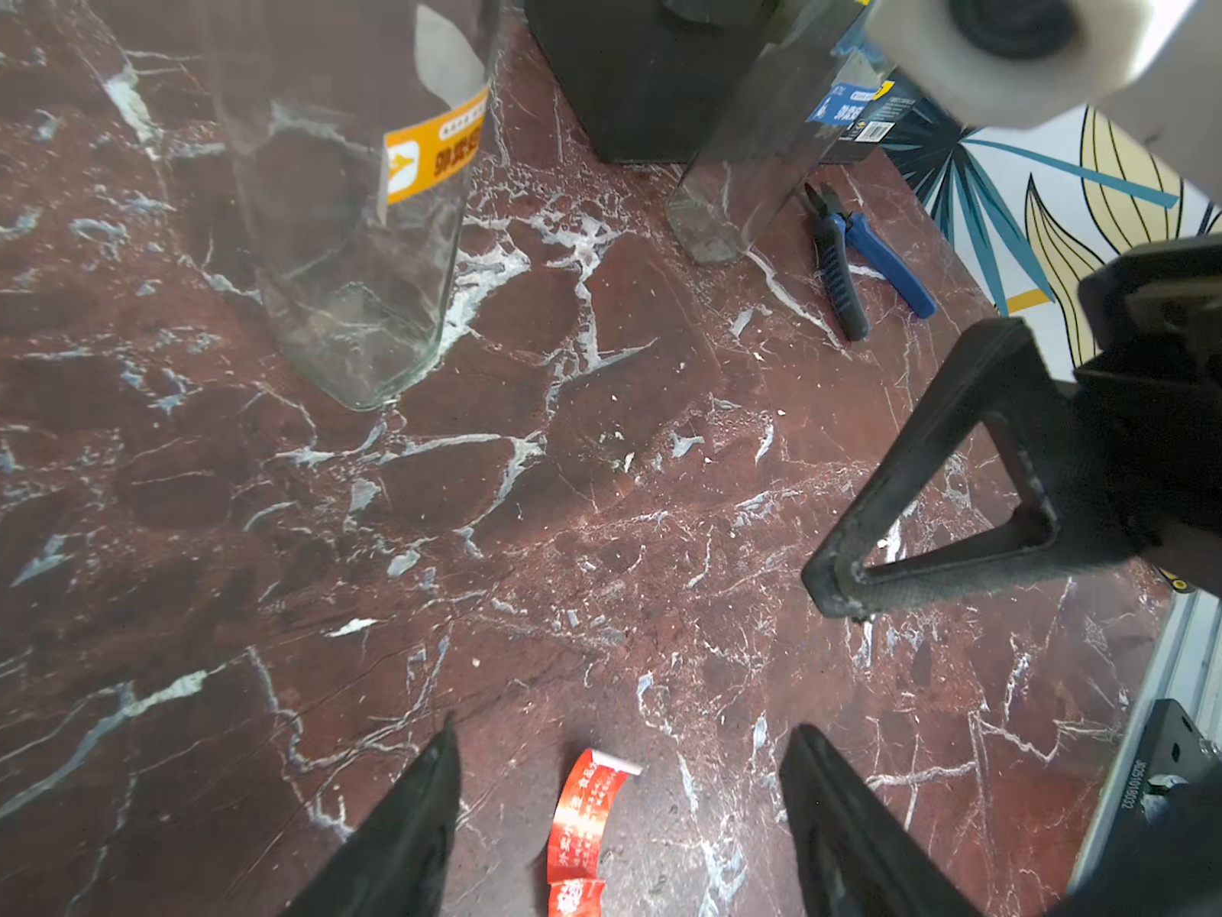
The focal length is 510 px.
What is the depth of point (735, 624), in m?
0.264
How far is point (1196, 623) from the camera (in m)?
0.462
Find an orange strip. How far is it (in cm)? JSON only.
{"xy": [431, 156], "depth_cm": 13.7}
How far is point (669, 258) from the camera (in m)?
0.352
